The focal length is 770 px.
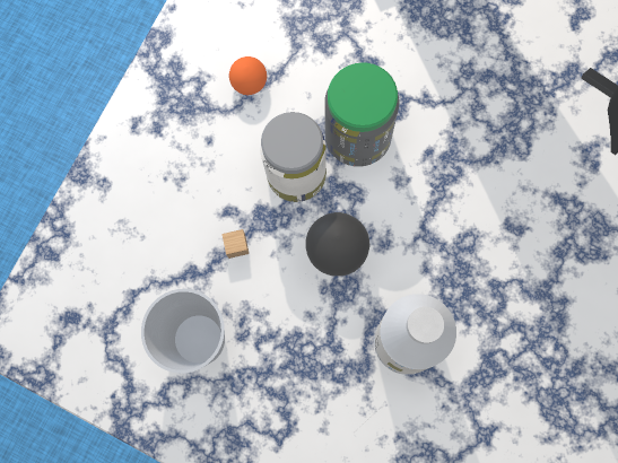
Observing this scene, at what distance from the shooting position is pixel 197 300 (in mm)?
761

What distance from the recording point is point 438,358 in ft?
2.244

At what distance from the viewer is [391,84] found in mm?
750

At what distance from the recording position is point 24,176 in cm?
155.0

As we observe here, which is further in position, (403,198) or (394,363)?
(403,198)

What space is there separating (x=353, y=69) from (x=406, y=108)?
0.135 meters

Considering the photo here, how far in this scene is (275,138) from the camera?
0.748m

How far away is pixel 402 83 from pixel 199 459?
0.467 meters

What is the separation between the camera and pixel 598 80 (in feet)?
1.887

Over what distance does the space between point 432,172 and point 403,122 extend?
65 mm

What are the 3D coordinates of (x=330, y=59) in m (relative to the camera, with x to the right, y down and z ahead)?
(0.025, -0.198, 0.887)

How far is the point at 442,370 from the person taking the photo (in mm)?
804

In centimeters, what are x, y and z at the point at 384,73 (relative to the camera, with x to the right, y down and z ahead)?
(7.3, -15.3, 75.2)

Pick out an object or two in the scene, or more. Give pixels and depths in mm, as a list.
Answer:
- cup (183, 331): 816 mm
- ball (247, 76): 841 mm
- bottle (415, 334): 644 mm

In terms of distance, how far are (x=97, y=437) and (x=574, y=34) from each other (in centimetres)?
107.3

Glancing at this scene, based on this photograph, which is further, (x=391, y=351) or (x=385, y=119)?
(x=385, y=119)

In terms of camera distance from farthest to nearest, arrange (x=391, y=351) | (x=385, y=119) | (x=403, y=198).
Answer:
(x=403, y=198) → (x=385, y=119) → (x=391, y=351)

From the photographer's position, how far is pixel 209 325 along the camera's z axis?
0.817m
